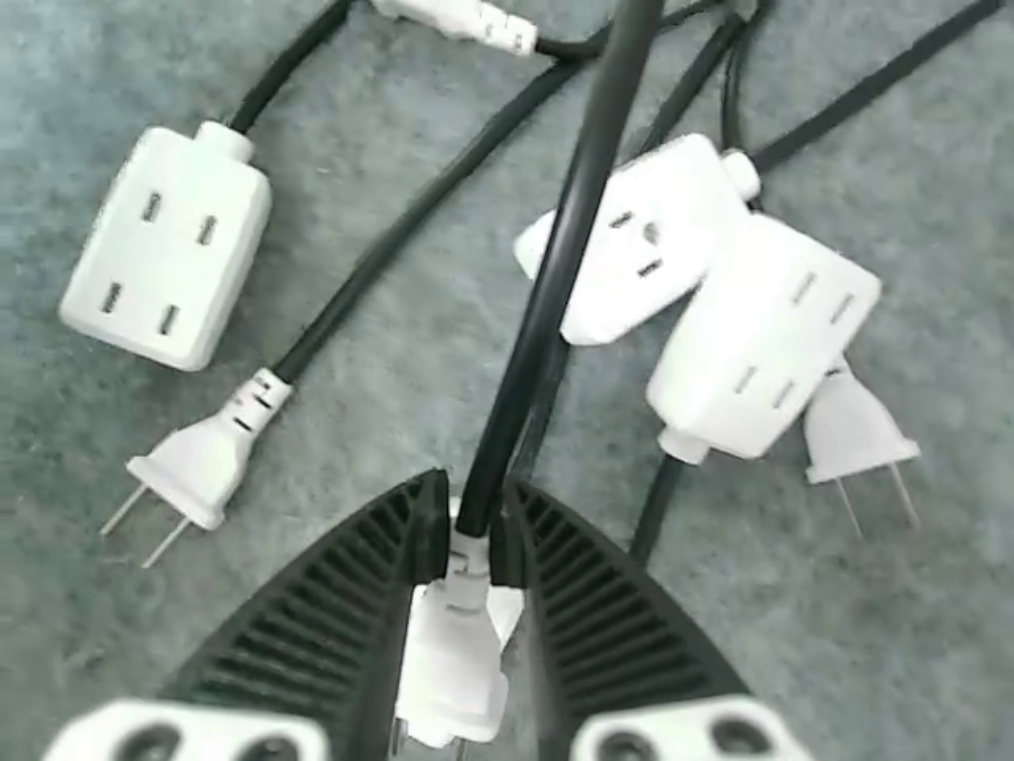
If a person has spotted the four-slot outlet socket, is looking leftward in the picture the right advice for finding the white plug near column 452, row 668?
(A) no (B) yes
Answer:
A
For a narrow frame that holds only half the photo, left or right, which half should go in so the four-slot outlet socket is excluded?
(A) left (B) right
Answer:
B
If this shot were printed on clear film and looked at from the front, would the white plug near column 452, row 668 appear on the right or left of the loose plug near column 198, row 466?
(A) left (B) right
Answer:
B
